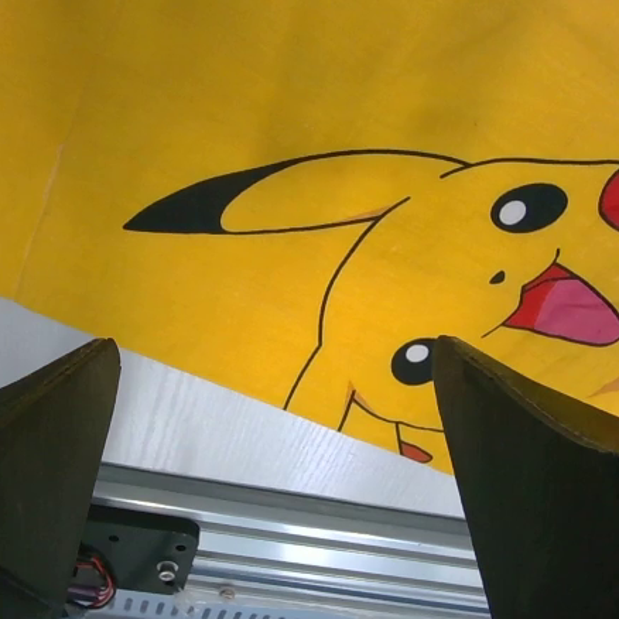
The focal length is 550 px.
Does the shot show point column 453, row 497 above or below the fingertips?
below

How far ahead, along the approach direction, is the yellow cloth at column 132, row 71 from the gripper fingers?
95 mm

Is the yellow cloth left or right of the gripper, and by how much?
left by 49 mm

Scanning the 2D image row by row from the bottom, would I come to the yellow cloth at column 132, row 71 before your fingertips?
no

